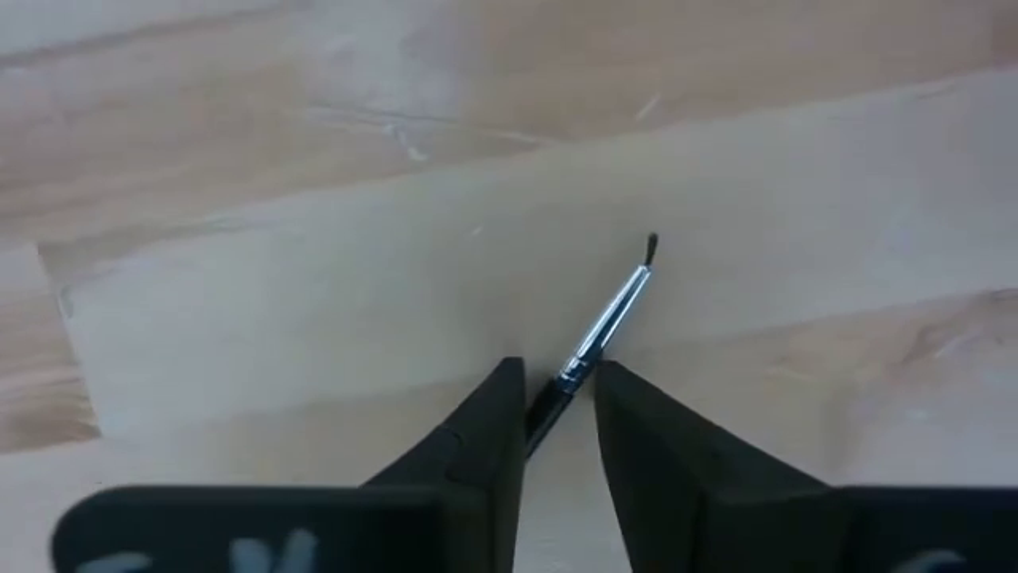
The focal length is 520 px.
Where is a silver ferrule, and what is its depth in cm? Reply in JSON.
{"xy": [589, 352], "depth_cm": 10.8}
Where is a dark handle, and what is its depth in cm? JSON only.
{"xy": [549, 405], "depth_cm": 10.9}
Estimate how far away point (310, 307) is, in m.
0.107
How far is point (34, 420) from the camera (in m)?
0.113
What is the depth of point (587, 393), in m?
0.110
